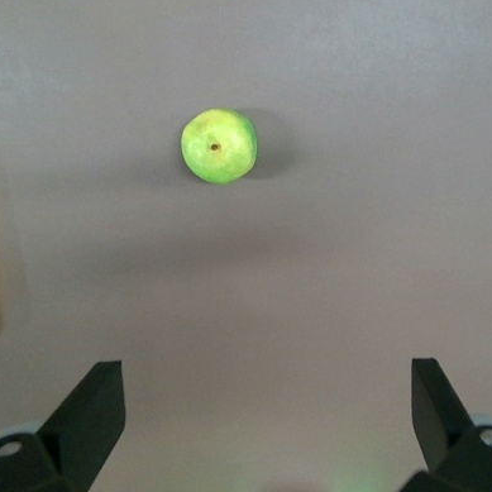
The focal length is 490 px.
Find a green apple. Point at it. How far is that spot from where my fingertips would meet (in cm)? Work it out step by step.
Where the fingertips would meet: at (268, 368), depth ≈ 16.4 cm
Green apple: at (219, 141), depth ≈ 50.0 cm
Ahead = object depth - fingertip depth = 50.0 - 16.4 = 33.6 cm
Right of the fingertips ≈ -7.2 cm
Down from the fingertips ≈ -11.0 cm
Straight-line distance = √(ahead² + right² + down²) = √(33.6² + (-7.2)² + (-11.0)²) = 36.1 cm
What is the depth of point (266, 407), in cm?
63.8
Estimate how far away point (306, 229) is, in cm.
58.6
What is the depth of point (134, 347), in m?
0.622
